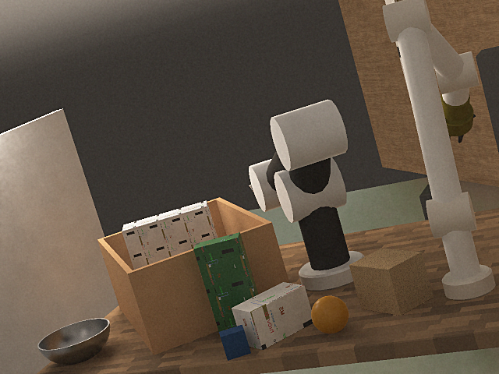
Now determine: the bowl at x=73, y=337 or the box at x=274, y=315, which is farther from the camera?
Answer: My answer is the bowl.
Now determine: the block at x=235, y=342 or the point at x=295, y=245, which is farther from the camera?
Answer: My answer is the point at x=295, y=245.
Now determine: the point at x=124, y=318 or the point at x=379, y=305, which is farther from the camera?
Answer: My answer is the point at x=124, y=318.
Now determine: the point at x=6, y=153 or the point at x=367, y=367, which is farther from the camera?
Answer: My answer is the point at x=367, y=367.
